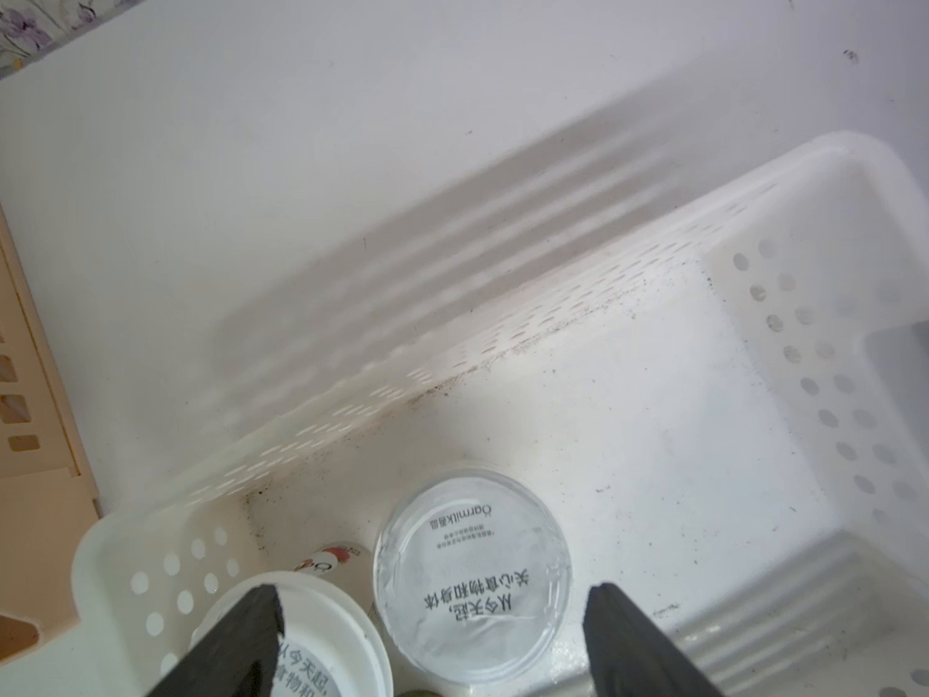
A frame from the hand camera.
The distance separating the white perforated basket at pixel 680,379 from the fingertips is 16.9 cm.
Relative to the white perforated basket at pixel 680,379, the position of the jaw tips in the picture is lower.
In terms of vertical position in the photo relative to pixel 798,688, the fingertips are further up.
